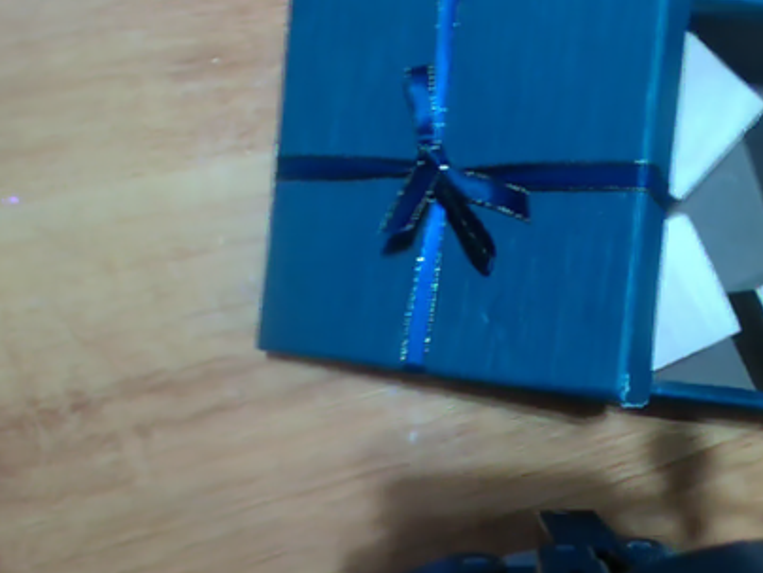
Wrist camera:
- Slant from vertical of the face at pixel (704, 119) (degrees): 87°
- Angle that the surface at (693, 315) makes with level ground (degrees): 1°
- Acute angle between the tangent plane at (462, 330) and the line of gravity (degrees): 62°
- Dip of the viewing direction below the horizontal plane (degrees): 88°
